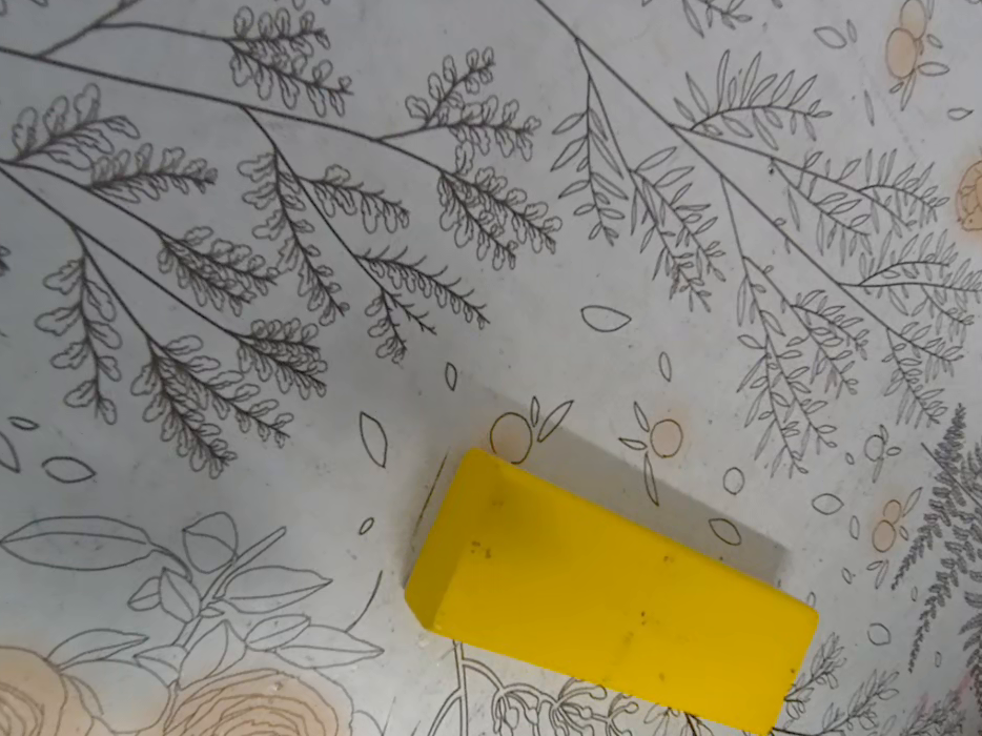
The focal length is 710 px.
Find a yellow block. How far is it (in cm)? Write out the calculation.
Position in the image: (544, 580)
Edges: (579, 678), (646, 530)
Size in pixels = sqrt((646 - 579)^2 + (678 - 530)^2) = 162 px
Real size: about 2.9 cm
Depth = focal length * real size / size in pixels = 710 * 2.9 / 162 = 12.7 cm
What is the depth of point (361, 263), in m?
0.12
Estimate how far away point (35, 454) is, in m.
0.10
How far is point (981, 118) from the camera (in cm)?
17.1
